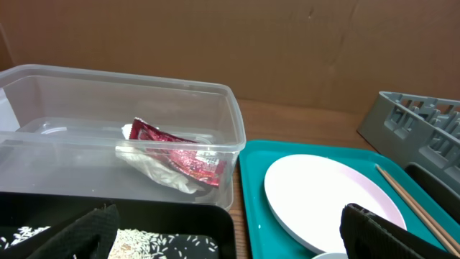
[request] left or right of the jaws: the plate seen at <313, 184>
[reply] right
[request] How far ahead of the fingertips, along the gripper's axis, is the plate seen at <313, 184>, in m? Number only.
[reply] 0.217
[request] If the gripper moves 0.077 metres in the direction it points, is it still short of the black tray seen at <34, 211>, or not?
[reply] Yes.
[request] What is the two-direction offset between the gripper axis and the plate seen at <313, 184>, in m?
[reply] 0.129 right and 0.162 down
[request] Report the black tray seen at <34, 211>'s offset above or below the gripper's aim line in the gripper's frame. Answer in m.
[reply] 0.105 down
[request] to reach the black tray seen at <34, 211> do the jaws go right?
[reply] No.
